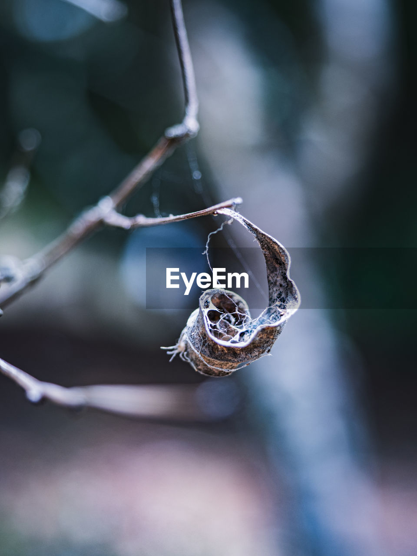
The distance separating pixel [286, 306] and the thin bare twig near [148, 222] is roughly 29 mm.
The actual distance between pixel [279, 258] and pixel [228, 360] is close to 20 mm.
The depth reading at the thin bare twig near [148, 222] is 88 mm.
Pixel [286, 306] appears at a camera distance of 85 mm.
